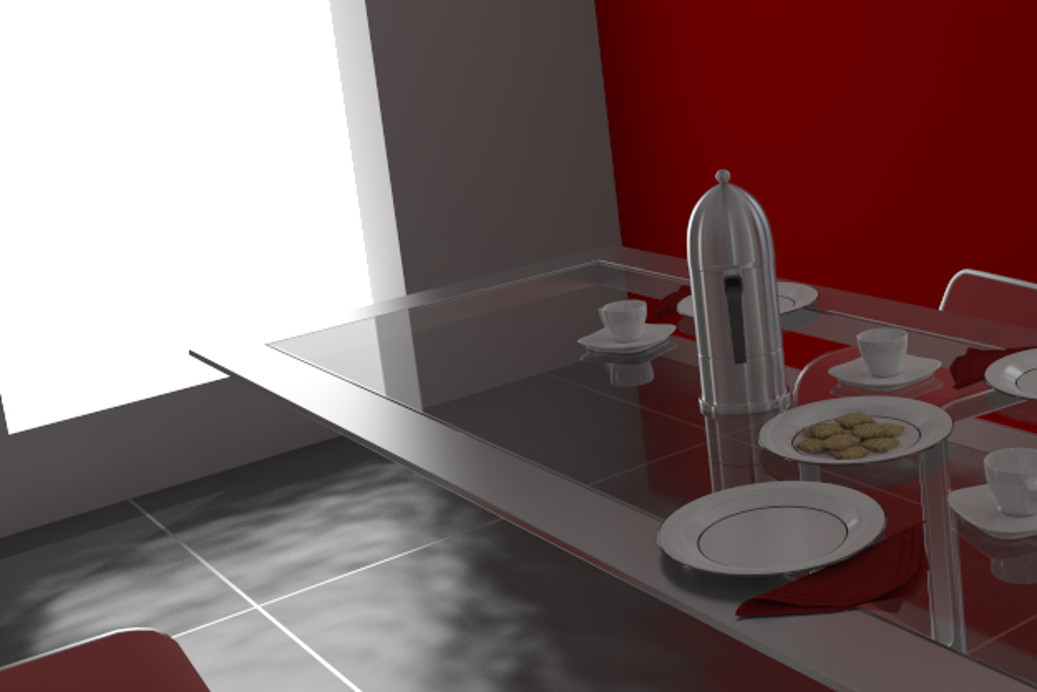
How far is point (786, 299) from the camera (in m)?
2.21
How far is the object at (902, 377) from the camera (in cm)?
183.2
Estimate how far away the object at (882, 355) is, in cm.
183.6
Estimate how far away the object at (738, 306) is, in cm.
176.1
